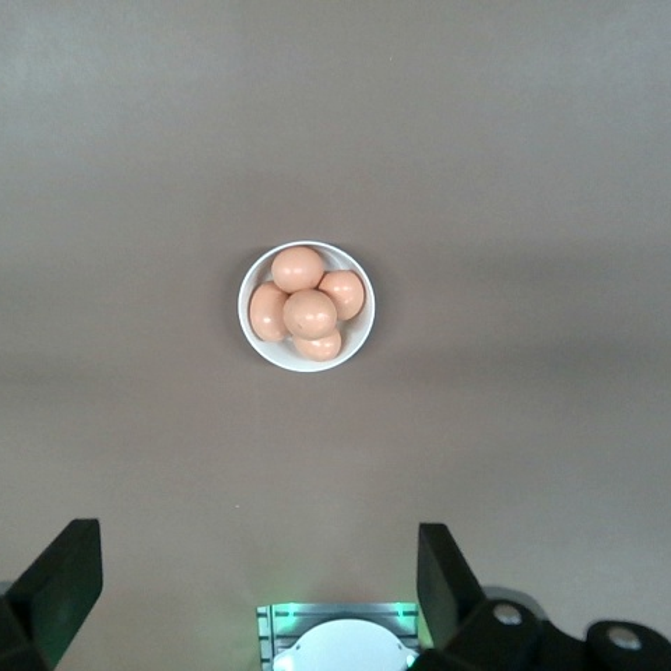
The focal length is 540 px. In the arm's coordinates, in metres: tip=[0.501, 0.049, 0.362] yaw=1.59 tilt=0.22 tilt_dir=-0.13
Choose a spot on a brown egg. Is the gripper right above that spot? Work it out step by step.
Brown egg: at (311, 313)
Spot straight below the gripper: (294, 290)
Error right in the picture ≈ 0.014 m
Error up in the picture ≈ -0.014 m
Picture right, in the arm's axes = (cos(yaw), sin(yaw)) = (cos(1.59), sin(1.59)) = (-0.019, 1.000)
Picture up, in the arm's axes = (-sin(yaw), cos(yaw)) = (-1.000, -0.019)
Move = error right × picture right + error up × picture up = 0.014 × (-0.019, 1.000) + (-0.014) × (-1.000, -0.019) = (0.014, 0.014) m
New position = tip + move = (0.501, 0.049) + (0.014, 0.014) = (0.515, 0.063) m
Distance to move = √(0.014² + 0.014²) = 0.01980 m
Lined up (within 0.02 m)? 0.01980 < 0.02, so yes
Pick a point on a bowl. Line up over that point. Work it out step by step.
Bowl: at (283, 352)
Spot straight below the gripper: (294, 290)
Error right in the picture ≈ -0.012 m
Error up in the picture ≈ -0.063 m
Picture right, in the arm's axes = (cos(yaw), sin(yaw)) = (cos(1.59), sin(1.59)) = (-0.019, 1.000)
Picture up, in the arm's axes = (-sin(yaw), cos(yaw)) = (-1.000, -0.019)
Move = error right × picture right + error up × picture up = -0.012 × (-0.019, 1.000) + (-0.063) × (-1.000, -0.019) = (0.063, -0.011) m
New position = tip + move = (0.501, 0.049) + (0.063, -0.011) = (0.564, 0.038) m
Distance to move = √(0.063² + (-0.011)²) = 0.064 m
Lined up before moving (within 0.02 m)? 0.064 ≥ 0.02, so no
